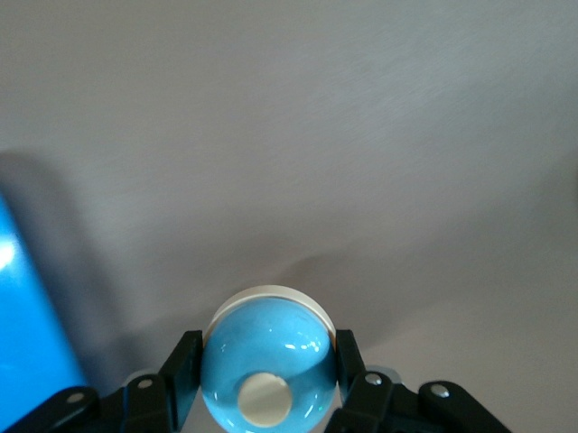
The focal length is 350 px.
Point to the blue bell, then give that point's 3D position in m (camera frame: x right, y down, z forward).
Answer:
(264, 369), at (-0.010, 0.056, 0.128)

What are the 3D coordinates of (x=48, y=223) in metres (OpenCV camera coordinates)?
(-0.142, 0.003, 0.203)

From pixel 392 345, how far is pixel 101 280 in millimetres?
177

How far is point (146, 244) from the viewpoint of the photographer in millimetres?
203

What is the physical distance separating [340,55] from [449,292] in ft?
0.484

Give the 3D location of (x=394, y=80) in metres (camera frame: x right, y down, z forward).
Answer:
(0.056, -0.075, 0.189)

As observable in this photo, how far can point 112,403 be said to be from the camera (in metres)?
0.109

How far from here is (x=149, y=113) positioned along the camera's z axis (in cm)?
19.4

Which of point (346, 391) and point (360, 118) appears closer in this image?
point (346, 391)

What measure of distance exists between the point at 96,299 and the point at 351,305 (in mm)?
153

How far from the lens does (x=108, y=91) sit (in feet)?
0.631

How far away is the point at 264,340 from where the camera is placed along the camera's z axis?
0.432ft

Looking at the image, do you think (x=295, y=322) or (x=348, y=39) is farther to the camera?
(x=348, y=39)

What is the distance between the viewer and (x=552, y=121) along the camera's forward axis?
19.0cm

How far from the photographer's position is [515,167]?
19.3 cm

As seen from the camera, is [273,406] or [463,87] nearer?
[273,406]

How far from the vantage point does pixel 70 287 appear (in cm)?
20.7

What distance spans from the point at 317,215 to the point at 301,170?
2.7cm
